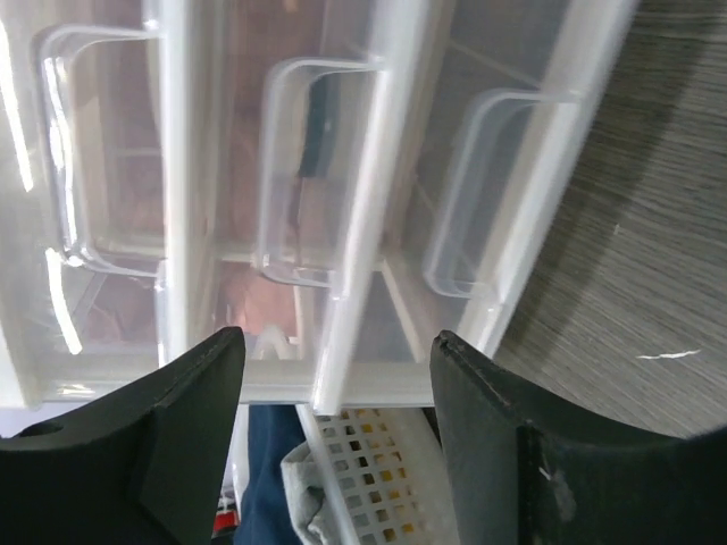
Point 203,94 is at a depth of 0.15 m.
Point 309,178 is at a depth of 0.17 m.
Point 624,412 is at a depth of 0.22 m.
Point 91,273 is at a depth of 0.17 m.
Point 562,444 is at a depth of 0.06 m.
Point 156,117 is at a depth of 0.16 m.
